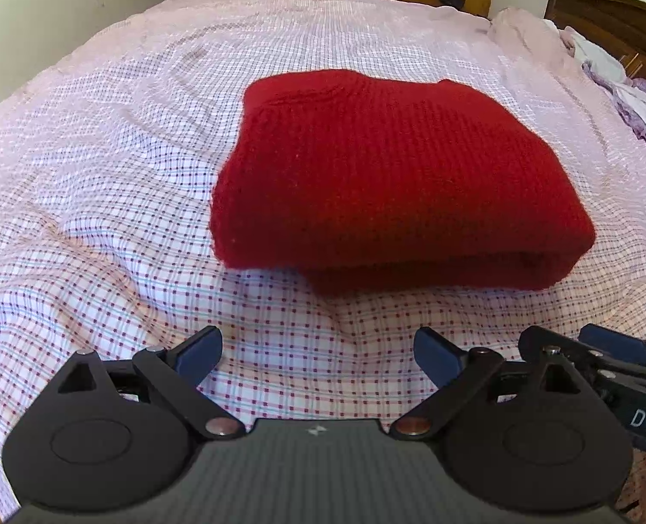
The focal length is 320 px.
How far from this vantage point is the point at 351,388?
0.14 m

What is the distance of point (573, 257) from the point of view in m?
0.14

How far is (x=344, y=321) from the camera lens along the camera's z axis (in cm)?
15.9

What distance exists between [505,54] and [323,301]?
32.25 inches

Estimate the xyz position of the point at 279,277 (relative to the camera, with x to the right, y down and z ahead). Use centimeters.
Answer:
(-2.3, 0.8, 16.8)

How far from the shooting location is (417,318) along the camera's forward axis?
16.2 cm

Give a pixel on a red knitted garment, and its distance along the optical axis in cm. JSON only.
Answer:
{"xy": [387, 175], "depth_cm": 12.4}

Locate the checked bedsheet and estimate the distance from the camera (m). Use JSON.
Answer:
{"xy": [103, 180], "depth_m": 0.211}

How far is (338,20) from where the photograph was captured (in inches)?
22.71

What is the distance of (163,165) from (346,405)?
217mm

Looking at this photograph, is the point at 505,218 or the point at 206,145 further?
the point at 206,145

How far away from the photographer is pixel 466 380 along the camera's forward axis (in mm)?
78

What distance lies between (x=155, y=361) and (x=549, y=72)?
95.3cm

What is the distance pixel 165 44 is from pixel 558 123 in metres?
0.68

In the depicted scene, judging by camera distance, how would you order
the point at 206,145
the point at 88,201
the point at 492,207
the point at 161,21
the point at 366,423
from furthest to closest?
the point at 161,21 → the point at 206,145 → the point at 88,201 → the point at 492,207 → the point at 366,423

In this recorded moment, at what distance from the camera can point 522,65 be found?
1.799 feet

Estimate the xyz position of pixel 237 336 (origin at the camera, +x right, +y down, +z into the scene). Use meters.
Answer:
(-0.042, 0.037, 0.151)

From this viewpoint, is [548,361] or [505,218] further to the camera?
[505,218]

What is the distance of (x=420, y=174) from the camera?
12.4 cm
